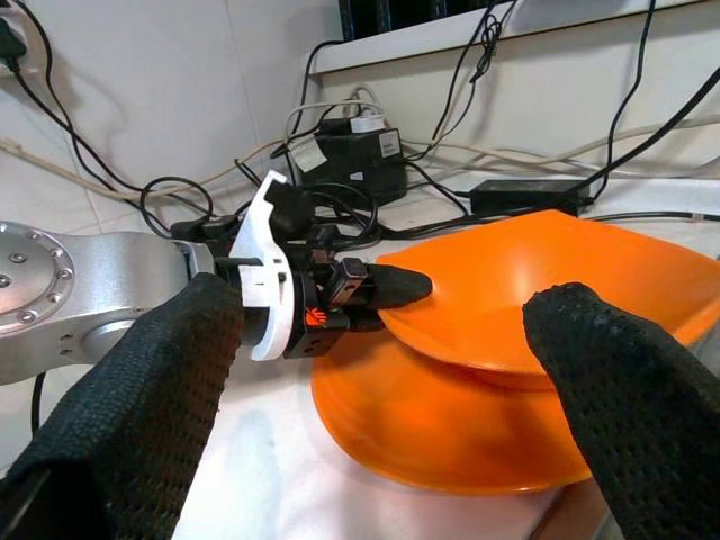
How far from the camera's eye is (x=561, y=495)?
0.639ft

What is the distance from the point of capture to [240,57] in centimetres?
69.5

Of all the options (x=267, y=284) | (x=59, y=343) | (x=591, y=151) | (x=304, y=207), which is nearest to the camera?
(x=59, y=343)

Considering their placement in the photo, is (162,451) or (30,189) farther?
(30,189)

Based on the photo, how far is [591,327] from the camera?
79 mm

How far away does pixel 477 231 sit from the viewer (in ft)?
1.12

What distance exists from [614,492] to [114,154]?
2.222 feet

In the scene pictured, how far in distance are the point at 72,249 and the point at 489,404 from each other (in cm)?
22.4

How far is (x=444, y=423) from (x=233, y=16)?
2.215 feet

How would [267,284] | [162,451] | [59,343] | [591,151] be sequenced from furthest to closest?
[591,151] → [267,284] → [59,343] → [162,451]

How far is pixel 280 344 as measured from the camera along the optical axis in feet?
0.77

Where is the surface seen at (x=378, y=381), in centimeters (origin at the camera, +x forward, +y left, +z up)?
(28.5, -1.3, -7.6)

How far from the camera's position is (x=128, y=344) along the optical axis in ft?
0.23

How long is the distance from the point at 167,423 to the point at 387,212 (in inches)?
22.57

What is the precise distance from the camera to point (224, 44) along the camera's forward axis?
2.213 ft

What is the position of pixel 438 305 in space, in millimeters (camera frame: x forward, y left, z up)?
(316, -56, -30)

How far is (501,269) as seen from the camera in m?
0.33

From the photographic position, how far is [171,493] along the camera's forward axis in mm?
68

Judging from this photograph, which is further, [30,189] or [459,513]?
[30,189]

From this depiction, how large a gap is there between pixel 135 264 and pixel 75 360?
0.05m

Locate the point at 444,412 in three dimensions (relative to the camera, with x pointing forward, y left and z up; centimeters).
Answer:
(25.1, -4.9, -8.4)

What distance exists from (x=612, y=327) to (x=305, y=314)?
0.18 meters

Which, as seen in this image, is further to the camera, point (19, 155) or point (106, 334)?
point (19, 155)
